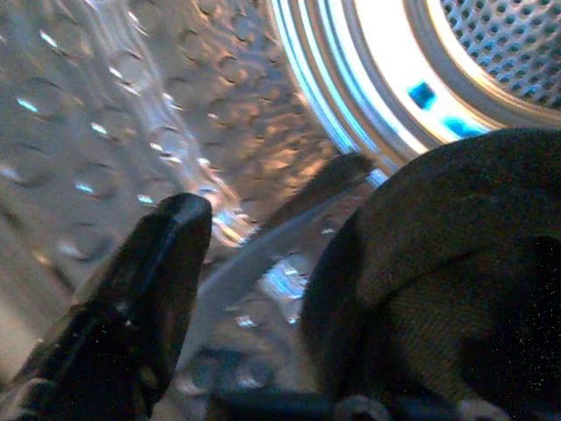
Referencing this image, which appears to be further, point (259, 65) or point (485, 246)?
point (259, 65)

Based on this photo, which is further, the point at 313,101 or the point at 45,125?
the point at 313,101

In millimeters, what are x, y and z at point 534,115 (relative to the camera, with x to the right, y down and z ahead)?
(265, -96, 362)

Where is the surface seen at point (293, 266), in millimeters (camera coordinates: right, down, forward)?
(13, 51, 308)

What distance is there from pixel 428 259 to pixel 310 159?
321mm

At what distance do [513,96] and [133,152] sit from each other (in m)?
0.379

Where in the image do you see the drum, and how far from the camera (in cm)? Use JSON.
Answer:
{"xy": [491, 45], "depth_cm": 36.0}

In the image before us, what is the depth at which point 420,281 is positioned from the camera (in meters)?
0.083

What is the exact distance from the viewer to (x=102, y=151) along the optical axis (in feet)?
0.753

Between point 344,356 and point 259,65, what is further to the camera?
point 259,65

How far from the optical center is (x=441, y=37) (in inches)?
14.69

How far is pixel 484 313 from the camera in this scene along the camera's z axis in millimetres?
80

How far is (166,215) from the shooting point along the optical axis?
79 millimetres

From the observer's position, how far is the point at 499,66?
0.365 metres

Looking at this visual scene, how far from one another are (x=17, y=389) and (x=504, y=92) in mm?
449

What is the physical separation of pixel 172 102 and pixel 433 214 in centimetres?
26.4

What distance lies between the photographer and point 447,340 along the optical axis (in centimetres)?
8.0

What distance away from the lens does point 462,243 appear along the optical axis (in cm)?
8.2
